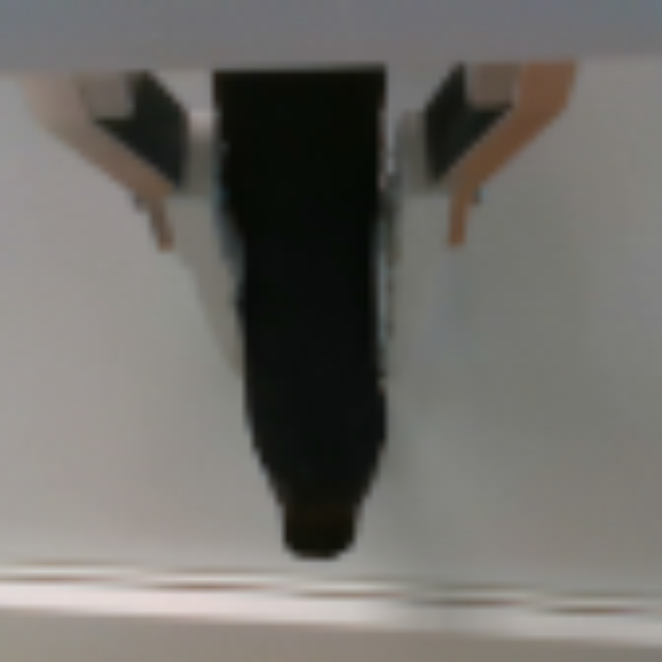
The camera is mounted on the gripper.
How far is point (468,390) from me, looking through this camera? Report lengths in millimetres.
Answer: 257 millimetres.
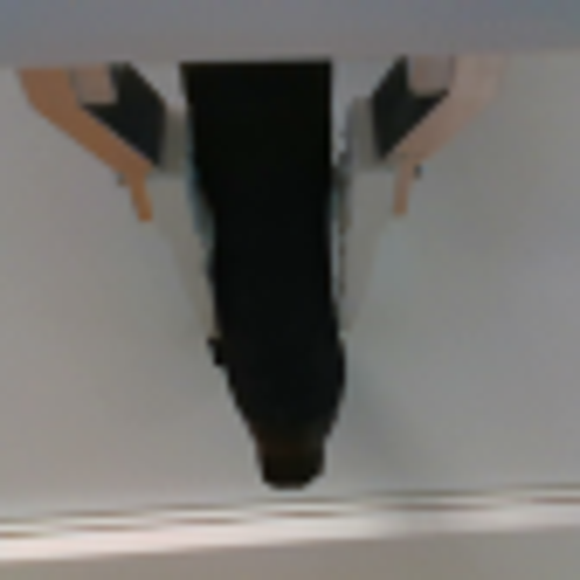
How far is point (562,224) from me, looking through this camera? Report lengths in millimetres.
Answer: 394 millimetres.
